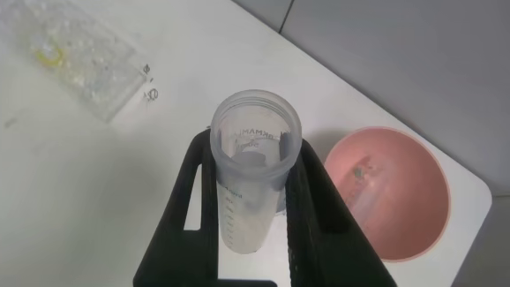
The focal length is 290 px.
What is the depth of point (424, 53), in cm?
30.6
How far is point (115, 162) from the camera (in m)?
0.369
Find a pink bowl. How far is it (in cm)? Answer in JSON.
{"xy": [383, 168], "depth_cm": 37.1}
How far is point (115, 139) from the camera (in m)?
0.375
